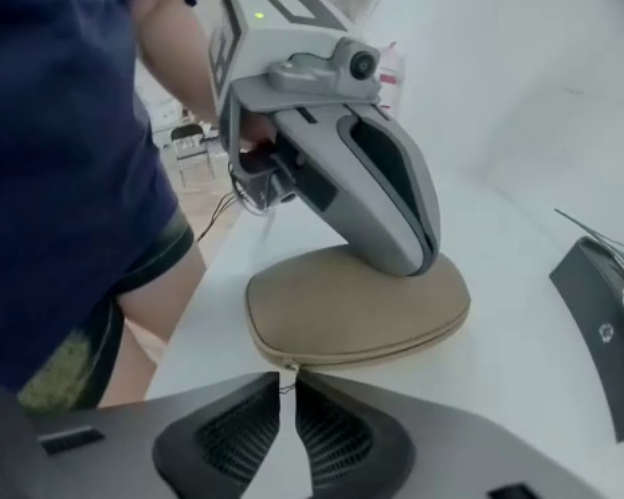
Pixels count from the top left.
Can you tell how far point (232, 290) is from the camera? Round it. 18 centimetres.
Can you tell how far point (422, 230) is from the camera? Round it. 9 centimetres.
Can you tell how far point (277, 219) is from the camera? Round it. 28 centimetres.
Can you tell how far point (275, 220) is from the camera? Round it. 28 centimetres.
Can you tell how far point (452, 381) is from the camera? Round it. 12 centimetres.
